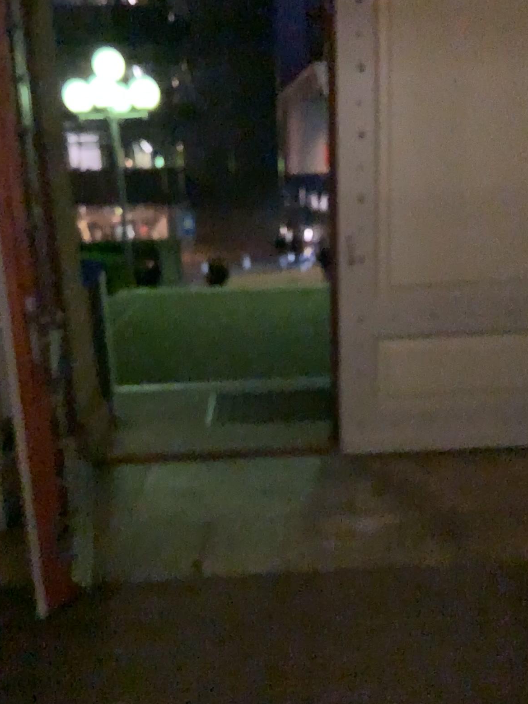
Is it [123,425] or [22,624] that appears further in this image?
[123,425]

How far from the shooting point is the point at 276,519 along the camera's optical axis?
332 centimetres

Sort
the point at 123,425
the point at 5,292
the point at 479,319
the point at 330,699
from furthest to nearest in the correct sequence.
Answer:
the point at 123,425
the point at 479,319
the point at 5,292
the point at 330,699

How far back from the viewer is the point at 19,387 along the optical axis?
8.03 ft

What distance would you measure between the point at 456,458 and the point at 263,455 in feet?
3.45

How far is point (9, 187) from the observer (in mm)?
2343

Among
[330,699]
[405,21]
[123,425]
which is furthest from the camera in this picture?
[123,425]

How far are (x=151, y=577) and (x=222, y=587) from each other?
0.30 meters

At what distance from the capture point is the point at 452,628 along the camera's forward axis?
8.09ft

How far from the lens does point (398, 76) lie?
11.9 feet

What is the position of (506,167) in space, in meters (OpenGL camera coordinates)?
(1.22, 0.93, -3.70)

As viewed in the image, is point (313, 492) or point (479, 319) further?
point (479, 319)

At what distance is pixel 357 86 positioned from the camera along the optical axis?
11.9 feet

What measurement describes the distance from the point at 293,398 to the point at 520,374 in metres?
1.53

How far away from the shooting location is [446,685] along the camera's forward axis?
2196mm

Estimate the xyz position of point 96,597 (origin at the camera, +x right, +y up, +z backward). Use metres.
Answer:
(-0.62, -0.92, -2.74)

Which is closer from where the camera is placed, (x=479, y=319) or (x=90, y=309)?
(x=479, y=319)

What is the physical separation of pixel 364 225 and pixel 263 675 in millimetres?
2288

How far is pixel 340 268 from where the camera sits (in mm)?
3835

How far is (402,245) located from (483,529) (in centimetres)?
149

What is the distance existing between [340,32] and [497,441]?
89.3 inches

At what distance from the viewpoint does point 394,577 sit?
9.15 ft

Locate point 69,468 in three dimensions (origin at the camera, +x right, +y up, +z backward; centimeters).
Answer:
(-100, -60, -379)
